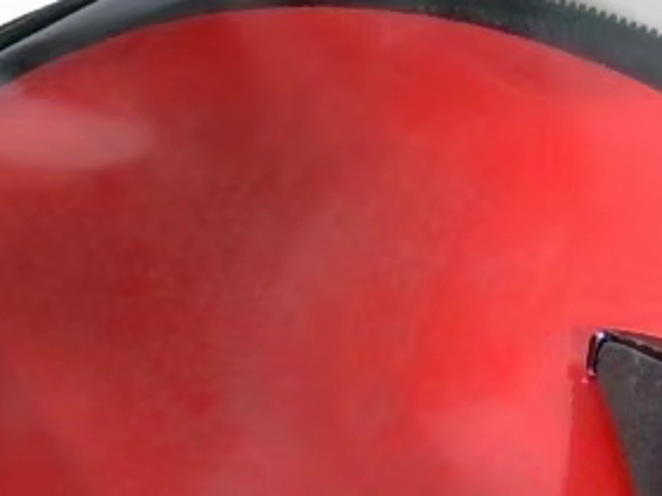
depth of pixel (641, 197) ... 0.122 m
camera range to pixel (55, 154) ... 0.111 m
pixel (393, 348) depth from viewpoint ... 0.107 m
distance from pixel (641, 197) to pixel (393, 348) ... 0.038 m
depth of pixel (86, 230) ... 0.107 m
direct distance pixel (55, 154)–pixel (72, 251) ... 0.014 m
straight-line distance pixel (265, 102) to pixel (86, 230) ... 0.029 m
